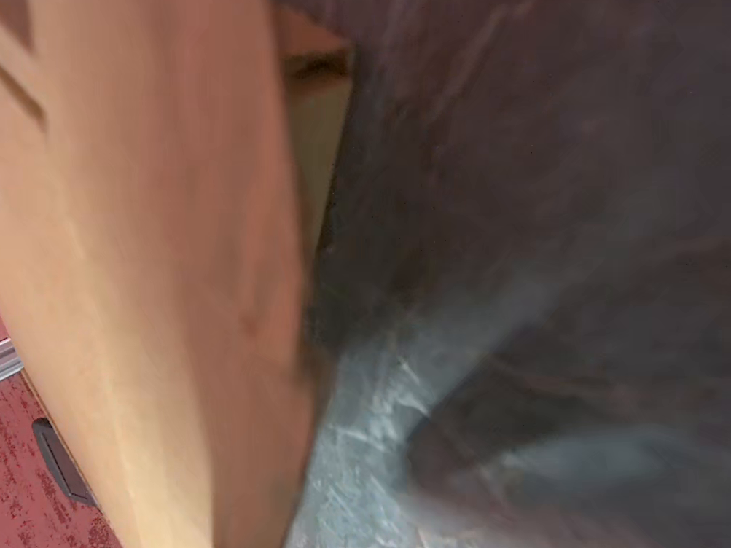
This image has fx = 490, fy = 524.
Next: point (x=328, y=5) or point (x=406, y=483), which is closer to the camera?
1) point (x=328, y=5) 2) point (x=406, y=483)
1
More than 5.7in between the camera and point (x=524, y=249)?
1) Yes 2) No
2
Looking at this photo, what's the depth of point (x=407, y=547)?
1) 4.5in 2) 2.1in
1
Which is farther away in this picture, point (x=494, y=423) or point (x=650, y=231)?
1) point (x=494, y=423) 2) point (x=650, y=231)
1
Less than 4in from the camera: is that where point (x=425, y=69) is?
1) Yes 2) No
1
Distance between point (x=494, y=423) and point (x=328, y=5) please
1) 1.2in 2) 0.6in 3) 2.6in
3
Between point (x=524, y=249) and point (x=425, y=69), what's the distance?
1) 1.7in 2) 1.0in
2
